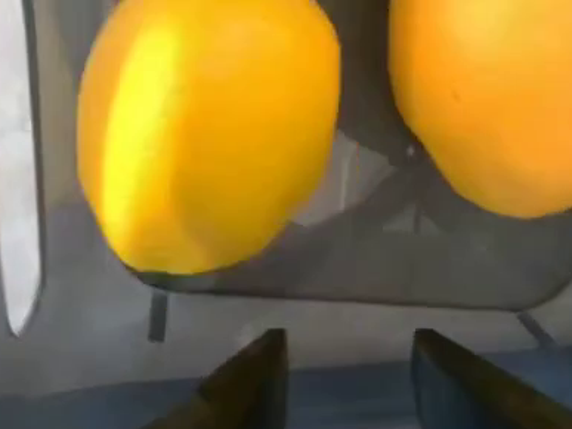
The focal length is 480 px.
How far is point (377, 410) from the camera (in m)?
0.198
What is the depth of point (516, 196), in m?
0.105
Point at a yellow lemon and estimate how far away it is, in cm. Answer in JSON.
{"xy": [209, 90], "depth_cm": 7.6}
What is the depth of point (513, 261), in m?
0.187
